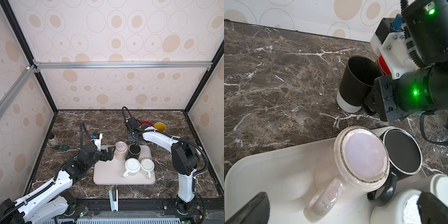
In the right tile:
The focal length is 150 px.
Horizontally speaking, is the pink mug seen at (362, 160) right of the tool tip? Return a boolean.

True

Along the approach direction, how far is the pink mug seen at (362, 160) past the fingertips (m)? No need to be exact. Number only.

0.09

